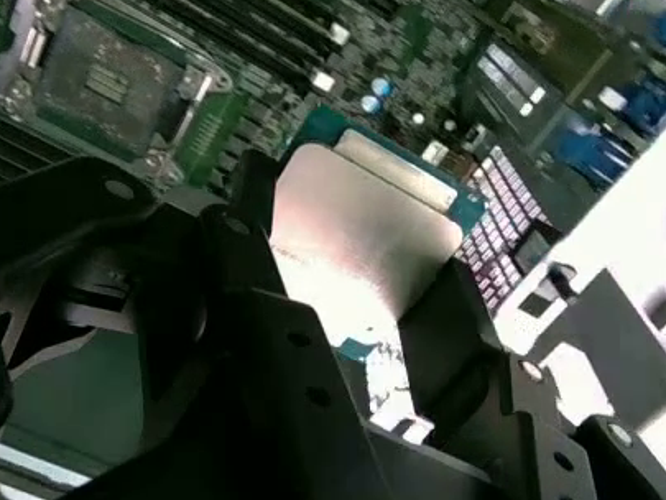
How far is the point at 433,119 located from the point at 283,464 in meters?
0.275

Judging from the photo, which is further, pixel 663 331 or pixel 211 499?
pixel 663 331

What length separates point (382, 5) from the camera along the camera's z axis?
0.296 meters

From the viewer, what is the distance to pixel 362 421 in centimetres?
8.4

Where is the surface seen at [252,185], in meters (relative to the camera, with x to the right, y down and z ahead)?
(-0.016, -0.013, 0.131)

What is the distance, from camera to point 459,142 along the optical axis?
31.7cm

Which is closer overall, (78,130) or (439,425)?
(439,425)

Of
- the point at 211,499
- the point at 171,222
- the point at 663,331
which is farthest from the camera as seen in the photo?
the point at 663,331

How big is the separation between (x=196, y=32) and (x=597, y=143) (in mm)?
185

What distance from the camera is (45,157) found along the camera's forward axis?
0.327 meters

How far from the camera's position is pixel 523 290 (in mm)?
197

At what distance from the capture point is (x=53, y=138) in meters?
0.323

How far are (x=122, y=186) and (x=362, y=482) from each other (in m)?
0.063

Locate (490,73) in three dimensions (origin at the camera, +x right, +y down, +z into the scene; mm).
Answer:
(66, -74, 280)

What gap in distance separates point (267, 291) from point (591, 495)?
53mm

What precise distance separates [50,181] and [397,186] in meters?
0.071

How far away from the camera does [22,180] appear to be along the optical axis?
0.305ft

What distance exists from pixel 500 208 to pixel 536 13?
7.8 cm

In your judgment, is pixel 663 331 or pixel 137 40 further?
pixel 663 331

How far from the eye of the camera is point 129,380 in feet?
1.034

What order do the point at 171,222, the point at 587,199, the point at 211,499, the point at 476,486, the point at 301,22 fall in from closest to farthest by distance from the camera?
the point at 211,499 → the point at 476,486 → the point at 171,222 → the point at 587,199 → the point at 301,22

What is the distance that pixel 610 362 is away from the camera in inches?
11.76

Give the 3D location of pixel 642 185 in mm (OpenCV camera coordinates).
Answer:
(83, -17, 179)
